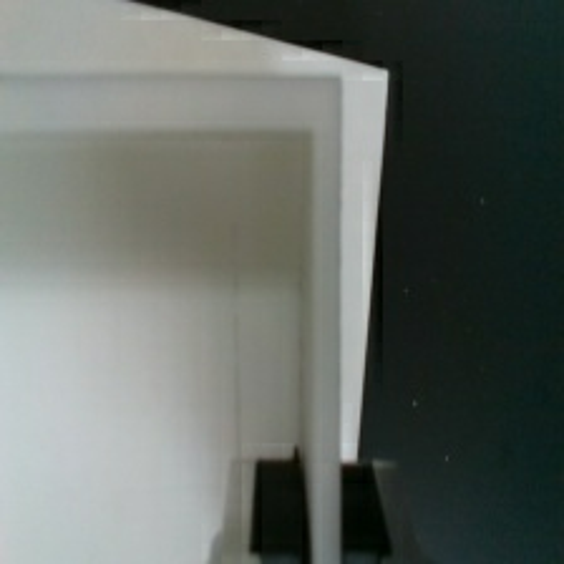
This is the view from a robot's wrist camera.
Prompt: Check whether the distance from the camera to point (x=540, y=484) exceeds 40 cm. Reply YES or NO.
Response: NO

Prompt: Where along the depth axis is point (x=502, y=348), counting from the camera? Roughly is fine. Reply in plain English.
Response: Looks like 19 cm.

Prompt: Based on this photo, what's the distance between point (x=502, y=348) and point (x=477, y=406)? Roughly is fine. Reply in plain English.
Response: Looks like 2 cm.

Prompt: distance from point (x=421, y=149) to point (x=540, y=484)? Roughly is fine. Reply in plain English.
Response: Straight line: 11 cm.

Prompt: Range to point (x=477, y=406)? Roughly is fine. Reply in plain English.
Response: It's about 19 cm away.

